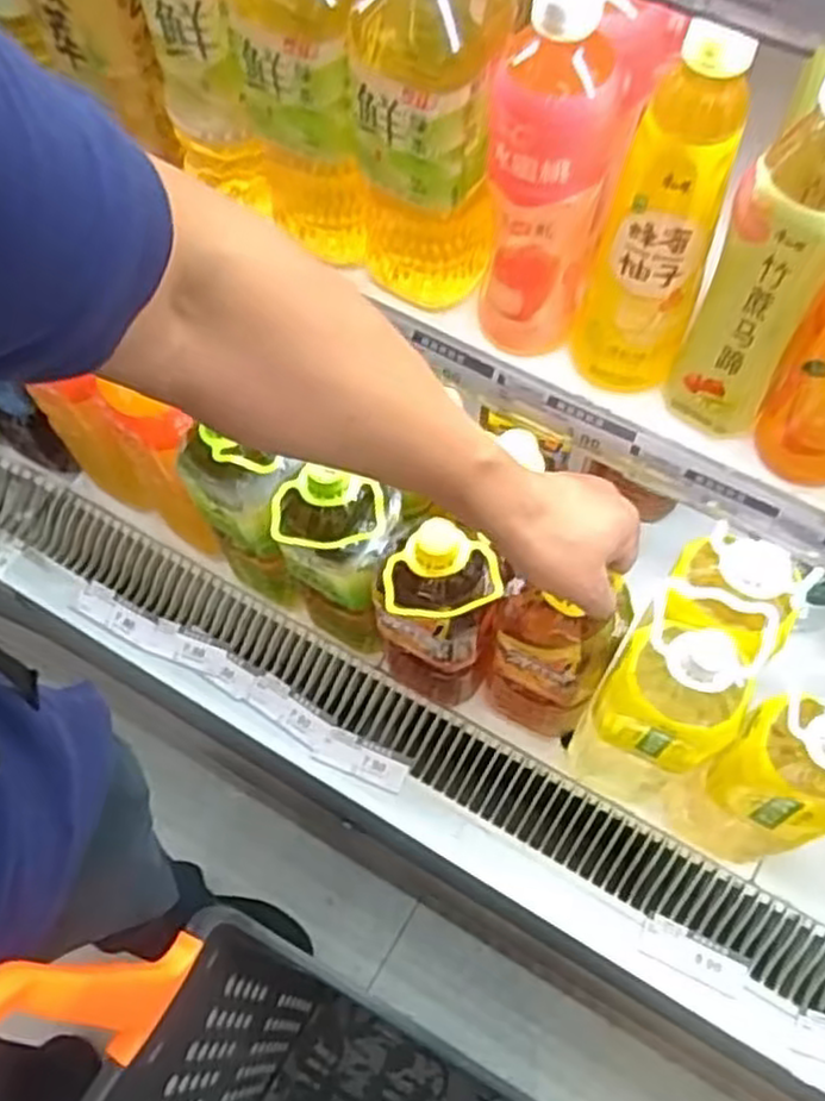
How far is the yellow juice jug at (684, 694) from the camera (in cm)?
77.0
